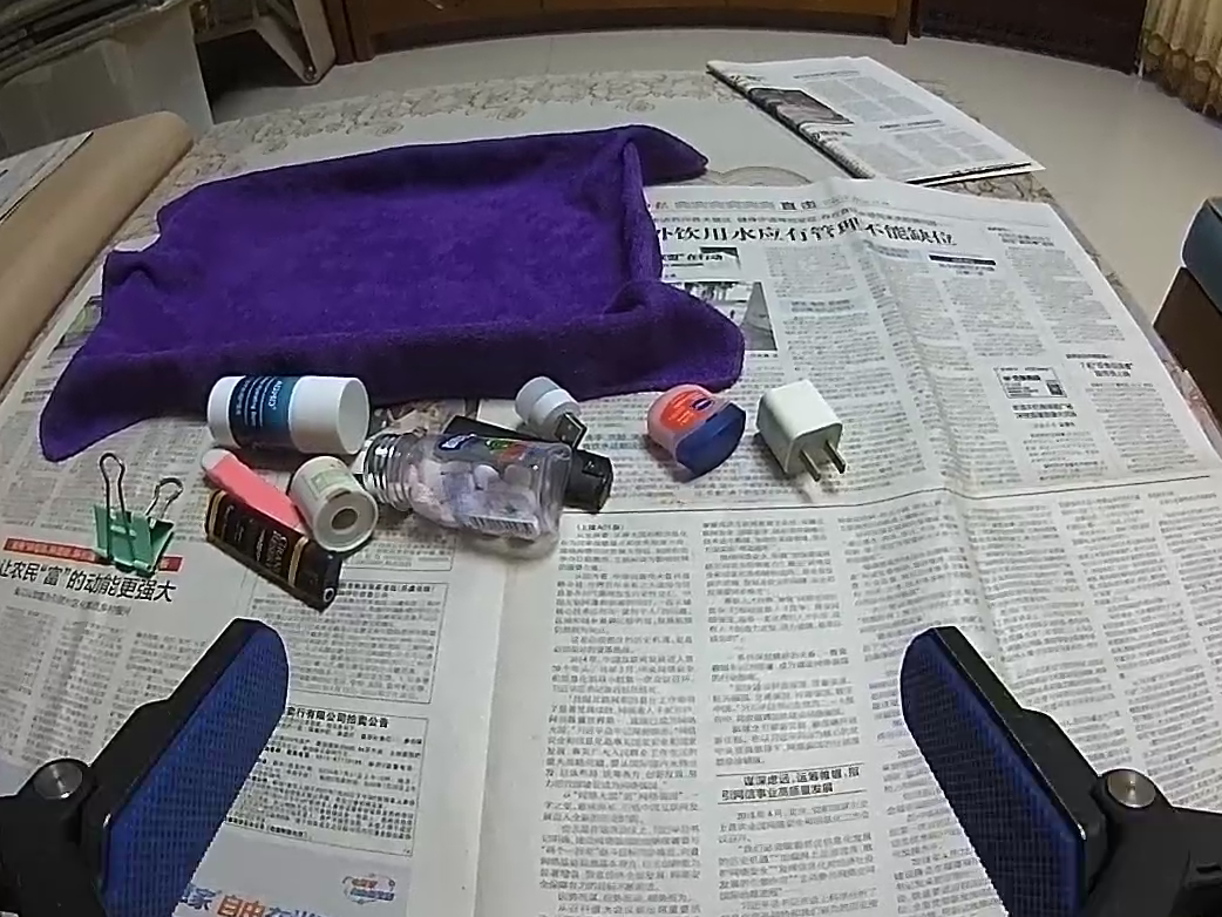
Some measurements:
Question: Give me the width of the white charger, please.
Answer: Around 1.3 inches.

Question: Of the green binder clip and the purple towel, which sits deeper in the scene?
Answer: The purple towel.

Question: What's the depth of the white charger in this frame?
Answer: Around 11.5 inches.

